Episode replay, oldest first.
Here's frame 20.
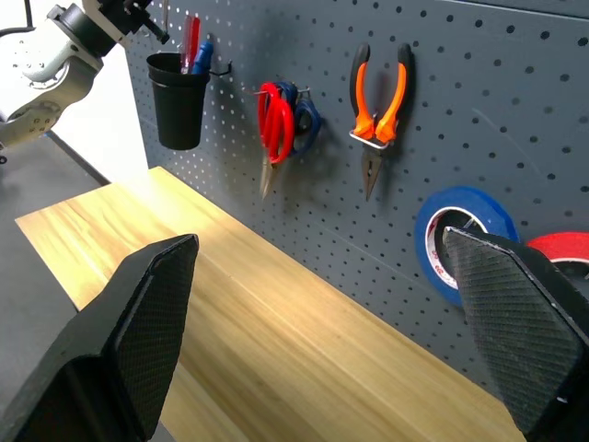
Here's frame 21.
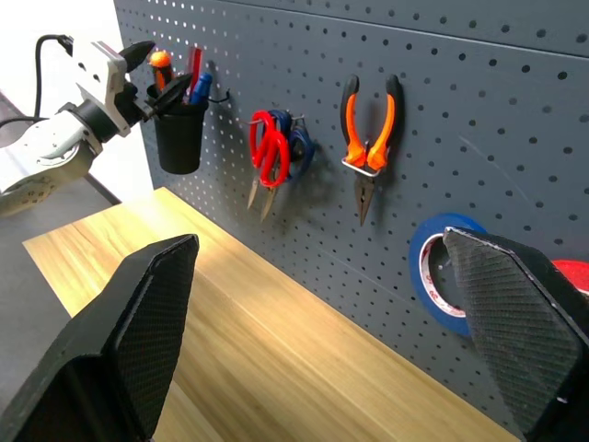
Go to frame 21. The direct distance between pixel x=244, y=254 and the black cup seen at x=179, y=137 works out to 9.8 inches.
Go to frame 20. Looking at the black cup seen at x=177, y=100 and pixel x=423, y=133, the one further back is the black cup seen at x=177, y=100.
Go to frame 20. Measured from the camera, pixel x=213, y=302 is 21.0 inches away.
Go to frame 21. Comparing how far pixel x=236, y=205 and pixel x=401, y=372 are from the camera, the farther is pixel x=236, y=205.
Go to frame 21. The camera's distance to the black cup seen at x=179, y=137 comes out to 19.7 inches.
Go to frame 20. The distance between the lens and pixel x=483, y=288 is 3.4 inches.
